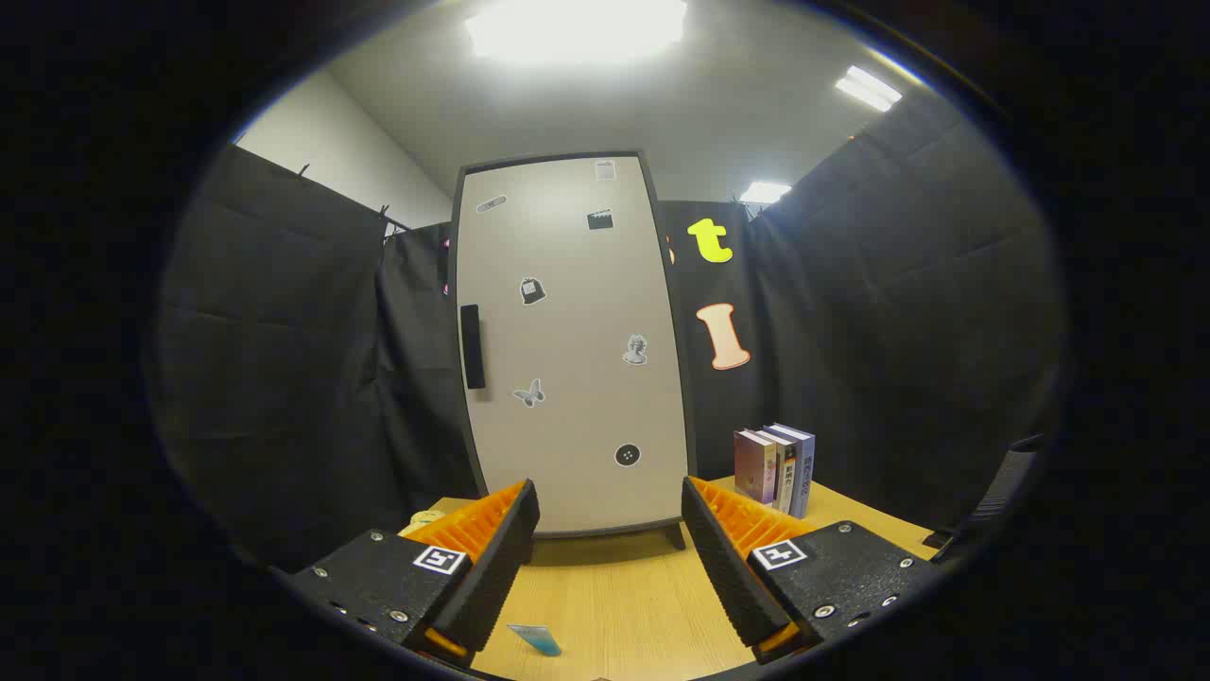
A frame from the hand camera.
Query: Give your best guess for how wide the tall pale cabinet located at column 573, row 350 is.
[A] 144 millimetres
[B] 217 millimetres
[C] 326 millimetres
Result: C
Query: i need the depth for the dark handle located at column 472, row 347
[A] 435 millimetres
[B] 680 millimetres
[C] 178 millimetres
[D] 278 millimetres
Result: A
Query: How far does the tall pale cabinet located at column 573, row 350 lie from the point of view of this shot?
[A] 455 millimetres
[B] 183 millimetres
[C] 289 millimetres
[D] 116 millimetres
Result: A
